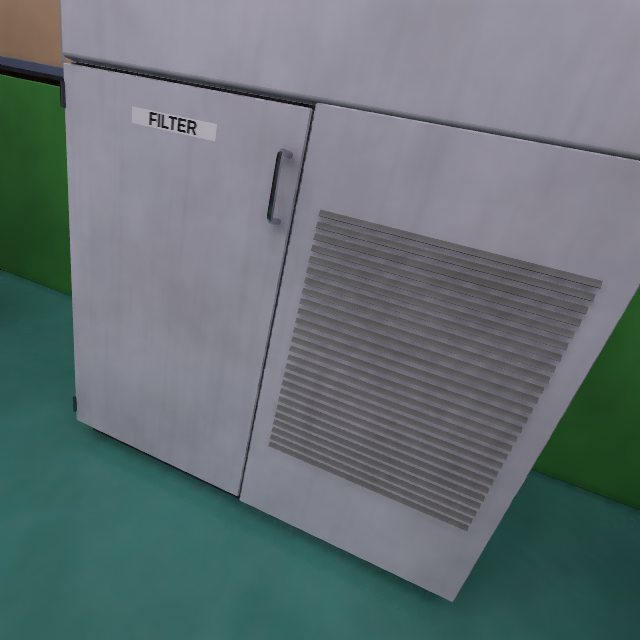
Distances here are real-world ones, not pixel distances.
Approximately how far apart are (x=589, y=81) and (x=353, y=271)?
425 millimetres

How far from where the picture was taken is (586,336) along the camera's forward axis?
535 millimetres

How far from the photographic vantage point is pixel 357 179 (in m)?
0.573

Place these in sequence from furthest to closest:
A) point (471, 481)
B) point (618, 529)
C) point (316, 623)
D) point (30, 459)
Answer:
1. point (618, 529)
2. point (30, 459)
3. point (316, 623)
4. point (471, 481)

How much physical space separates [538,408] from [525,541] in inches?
29.51

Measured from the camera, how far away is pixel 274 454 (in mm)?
800

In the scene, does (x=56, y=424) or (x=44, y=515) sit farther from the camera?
(x=56, y=424)

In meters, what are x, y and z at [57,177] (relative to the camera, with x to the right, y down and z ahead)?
(-1.369, -0.743, 1.691)

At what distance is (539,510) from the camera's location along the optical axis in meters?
1.171

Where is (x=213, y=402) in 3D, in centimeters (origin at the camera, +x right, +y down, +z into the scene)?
(-26.7, 20.7, 81.3)

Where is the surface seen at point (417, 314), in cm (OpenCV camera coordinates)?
(18.1, -1.0, 60.2)

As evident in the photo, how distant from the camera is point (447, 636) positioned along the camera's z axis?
29.21 inches

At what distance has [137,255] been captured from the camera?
2.488 feet

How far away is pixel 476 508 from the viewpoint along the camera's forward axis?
0.678 metres

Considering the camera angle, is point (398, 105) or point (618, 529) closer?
point (398, 105)

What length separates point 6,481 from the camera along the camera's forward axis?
2.749 ft

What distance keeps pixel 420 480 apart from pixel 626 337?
3.337 ft

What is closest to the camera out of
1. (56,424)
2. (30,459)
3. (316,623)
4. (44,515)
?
(316,623)

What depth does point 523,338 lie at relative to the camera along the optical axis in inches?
22.18

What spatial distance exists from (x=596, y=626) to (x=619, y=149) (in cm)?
113.9

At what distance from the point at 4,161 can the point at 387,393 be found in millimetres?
2387

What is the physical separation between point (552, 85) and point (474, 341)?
0.397 m

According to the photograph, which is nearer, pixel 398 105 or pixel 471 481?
pixel 398 105
